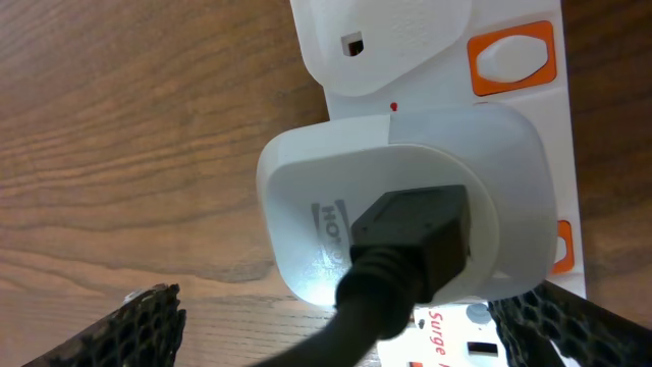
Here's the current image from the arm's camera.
[request] To move the orange switch farther from the middle of the picture, which way would it have to go, right or left?
[reply] right
[request] A vertical line sweeps across the photo from right to left. Which does it reach last, the black connector or the orange switch?
[reply] the black connector
[request] A shout from the camera bounces off each object. Which of the orange switch or the black connector sends its echo back slower?
[reply] the orange switch
